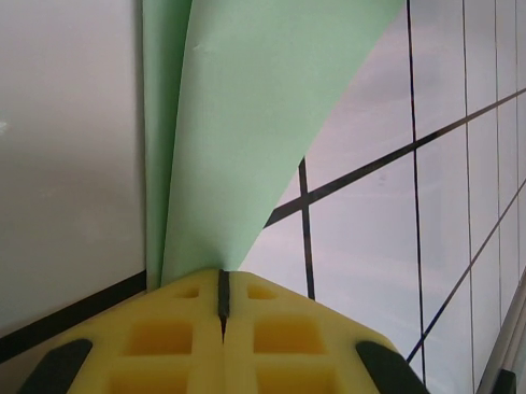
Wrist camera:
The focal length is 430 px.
Prompt: Estimate the distance between the fingertips and the paper at <299, 44>. Roughly is fine.
Response: 6 cm

